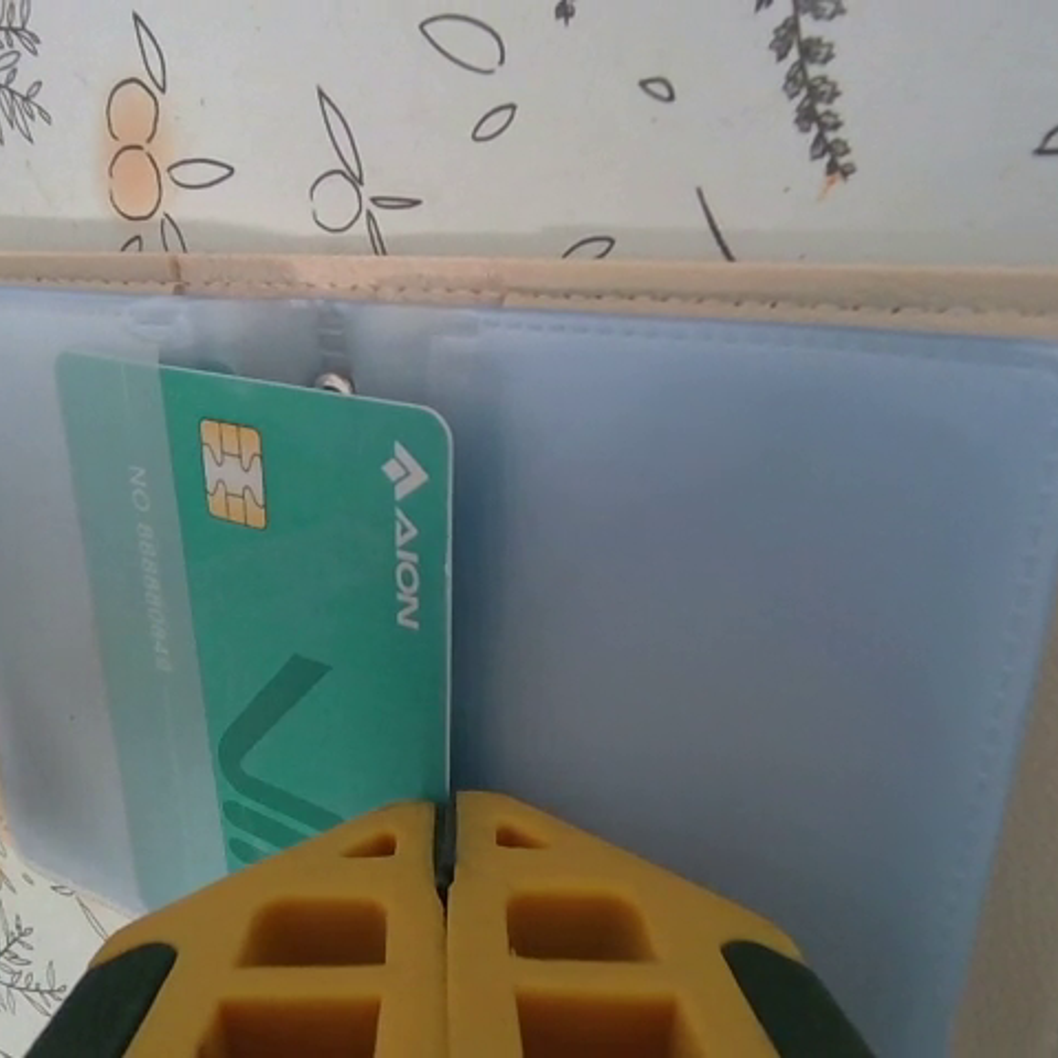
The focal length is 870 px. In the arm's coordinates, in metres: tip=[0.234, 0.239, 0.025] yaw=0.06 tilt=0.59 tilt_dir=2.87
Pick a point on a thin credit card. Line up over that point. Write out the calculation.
Thin credit card: pixel (265, 523)
Spot straight below the gripper: (485, 805)
Gap right in the picture ≈ -0.023 m
Gap up in the picture ≈ 0.032 m
Picture right, in the arm's axes = (cos(yaw), sin(yaw)) = (cos(0.06), sin(0.06)) = (0.998, 0.060)
Picture up, in the arm's axes = (-sin(yaw), cos(yaw)) = (-0.060, 0.998)
Move = gap right * picture right + gap up * picture up = -0.023 * (0.998, 0.060) + 0.032 * (-0.060, 0.998) = (-0.025, 0.031) m
Target = tip + move = (0.234, 0.239) + (-0.025, 0.031) = (0.209, 0.270) m
Length of the move = sqrt((-0.025)^2 + 0.031^2) = 0.040 m
Lined up before moving (within 0.02 m)? 0.040 >= 0.02, so no
